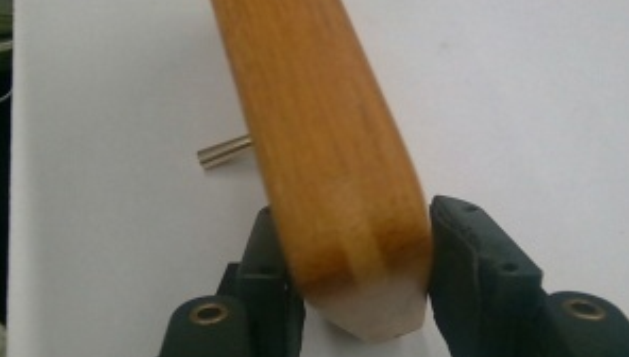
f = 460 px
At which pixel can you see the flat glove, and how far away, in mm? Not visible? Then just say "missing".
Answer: missing
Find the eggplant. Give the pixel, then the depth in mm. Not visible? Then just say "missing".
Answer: missing
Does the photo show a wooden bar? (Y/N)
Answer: Y
